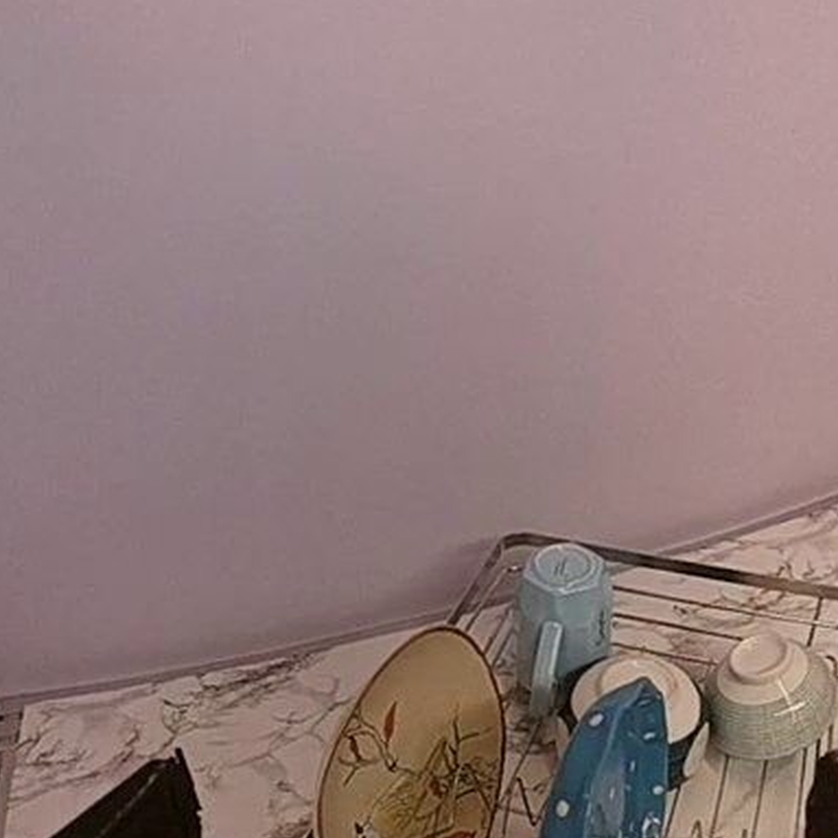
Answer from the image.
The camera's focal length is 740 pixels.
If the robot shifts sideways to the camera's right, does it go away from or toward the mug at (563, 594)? toward
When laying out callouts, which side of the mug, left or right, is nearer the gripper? left
